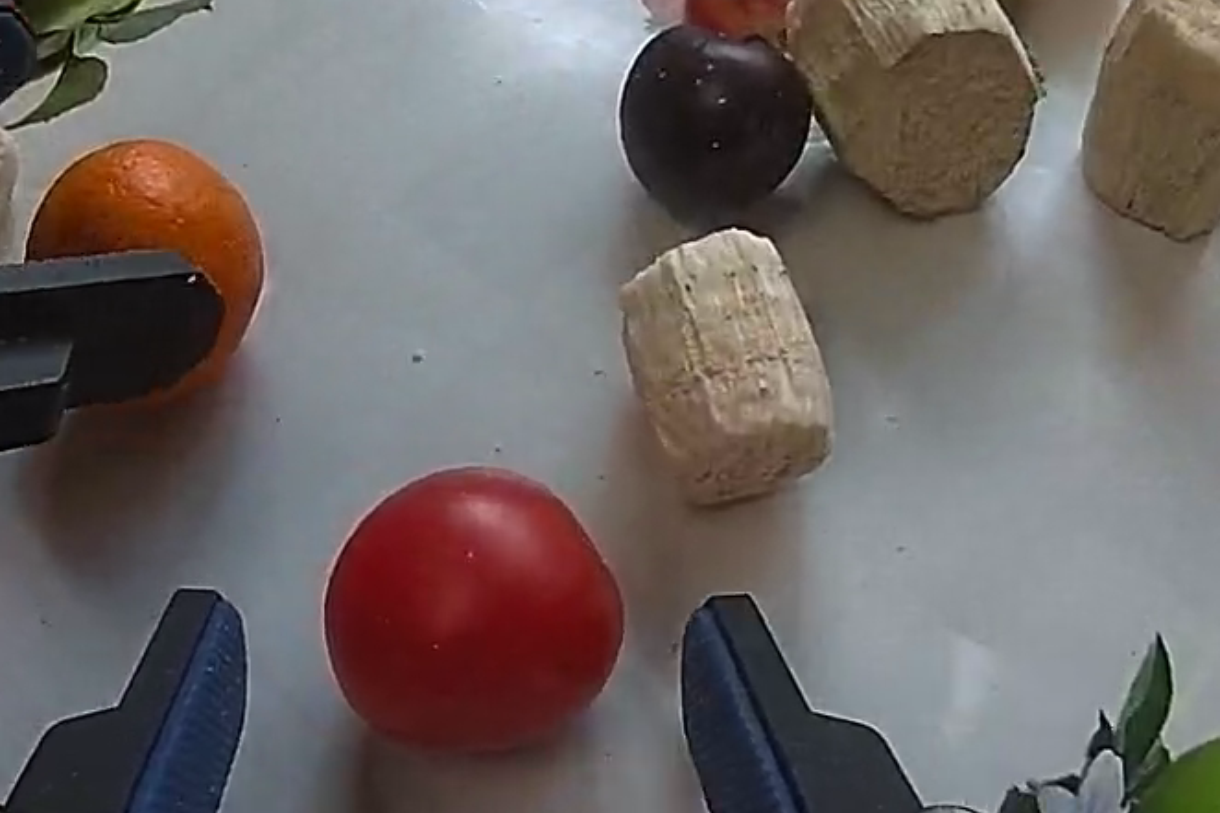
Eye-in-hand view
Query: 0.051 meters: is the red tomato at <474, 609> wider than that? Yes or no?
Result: no
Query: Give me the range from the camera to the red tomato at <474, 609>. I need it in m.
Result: around 0.11 meters
